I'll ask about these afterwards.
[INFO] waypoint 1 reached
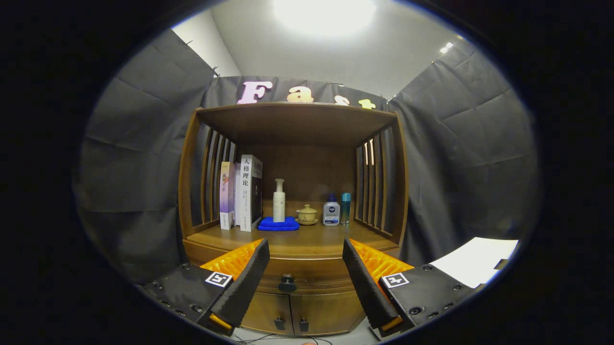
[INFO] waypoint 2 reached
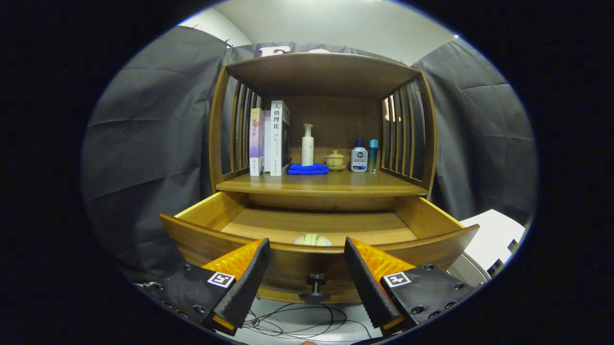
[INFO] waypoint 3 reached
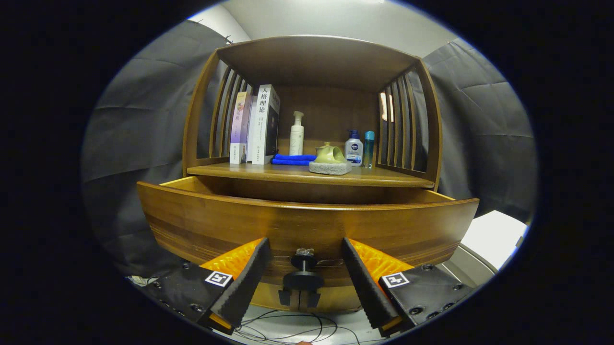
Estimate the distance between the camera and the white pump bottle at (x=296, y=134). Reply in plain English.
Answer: 48.4cm or so.
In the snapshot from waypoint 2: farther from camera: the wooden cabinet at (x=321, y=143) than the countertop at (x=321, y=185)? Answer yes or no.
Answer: yes
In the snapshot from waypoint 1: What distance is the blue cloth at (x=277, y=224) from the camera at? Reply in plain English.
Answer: Roughly 47.8cm.
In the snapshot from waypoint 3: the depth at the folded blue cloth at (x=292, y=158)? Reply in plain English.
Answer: That's 44.2cm.
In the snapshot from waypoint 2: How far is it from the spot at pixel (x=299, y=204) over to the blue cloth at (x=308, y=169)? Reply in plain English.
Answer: 13.3cm or so.
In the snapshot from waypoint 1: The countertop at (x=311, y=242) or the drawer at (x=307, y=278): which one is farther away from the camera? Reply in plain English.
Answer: The more distant is the countertop.
